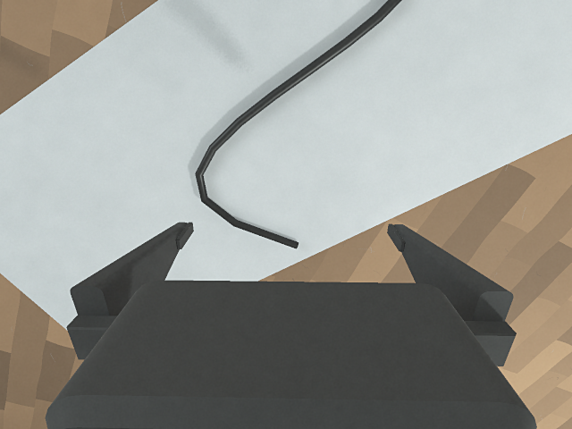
<question>Would a 10 centimeters advance of the TCP along its approach vector fall short of the surface at column 36, row 425? Reply YES or NO.</question>
<answer>NO</answer>
<question>How should the TCP move, along its own three axes, to reach the surface at column 481, row 231?</question>
<answer>16.6 centimeters right, 4.3 centimeters down, 8.3 centimeters forward</answer>
<question>teleop check: sideways distance from claw to the surface at column 5, row 177?</question>
<answer>22.0 centimeters left</answer>
<question>Range to the surface at column 5, row 177?</question>
<answer>23.3 centimeters</answer>
<question>How far to the left or right of where the gripper is pointing is the surface at column 36, row 425?</question>
<answer>30.5 centimeters left</answer>
